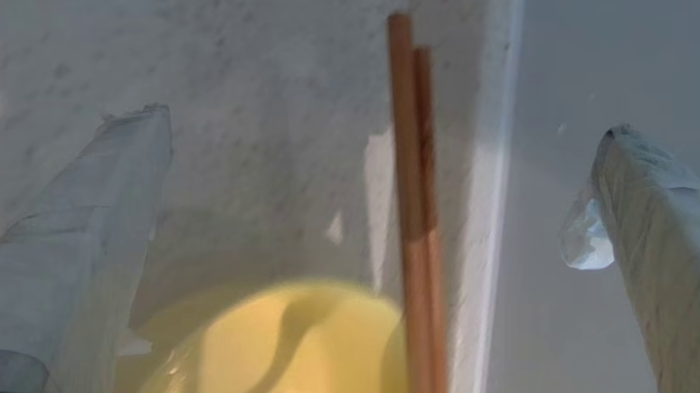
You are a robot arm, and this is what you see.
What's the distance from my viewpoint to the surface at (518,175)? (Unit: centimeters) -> 24.5 centimeters
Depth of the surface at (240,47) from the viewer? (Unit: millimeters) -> 207 millimeters
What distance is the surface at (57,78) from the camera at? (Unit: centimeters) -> 16.6 centimeters
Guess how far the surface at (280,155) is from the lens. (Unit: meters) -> 0.223 meters
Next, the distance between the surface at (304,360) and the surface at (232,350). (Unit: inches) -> 1.2 inches
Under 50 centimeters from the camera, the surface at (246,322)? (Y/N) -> Y
